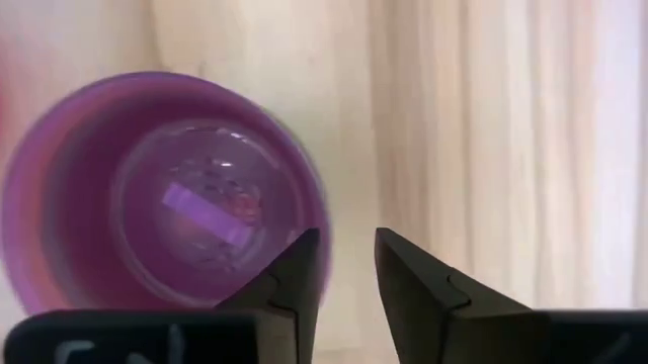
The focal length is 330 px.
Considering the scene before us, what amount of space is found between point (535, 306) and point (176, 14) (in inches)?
10.65

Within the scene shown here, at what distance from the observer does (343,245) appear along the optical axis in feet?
0.64

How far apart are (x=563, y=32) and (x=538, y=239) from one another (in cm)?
11.7

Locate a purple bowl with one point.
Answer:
(162, 192)

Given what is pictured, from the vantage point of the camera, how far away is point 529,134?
7.26 inches

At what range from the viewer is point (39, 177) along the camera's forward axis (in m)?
0.13

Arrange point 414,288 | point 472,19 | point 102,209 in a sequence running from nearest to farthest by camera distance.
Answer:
point 414,288
point 102,209
point 472,19

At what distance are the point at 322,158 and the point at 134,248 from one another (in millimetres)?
109

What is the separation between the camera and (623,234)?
0.19 m

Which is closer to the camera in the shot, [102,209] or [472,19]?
[102,209]

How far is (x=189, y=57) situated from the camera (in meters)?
0.18

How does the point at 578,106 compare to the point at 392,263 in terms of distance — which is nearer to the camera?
the point at 392,263

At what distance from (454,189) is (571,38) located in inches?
4.05

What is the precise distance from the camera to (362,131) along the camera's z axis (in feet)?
0.61

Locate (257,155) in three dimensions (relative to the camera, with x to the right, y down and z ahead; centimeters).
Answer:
(-3.3, -1.5, 16.9)

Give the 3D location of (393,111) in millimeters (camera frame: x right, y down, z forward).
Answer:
(40, -41, 184)

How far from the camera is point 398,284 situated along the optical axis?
0.08 m

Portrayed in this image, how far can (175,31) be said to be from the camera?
18.0cm
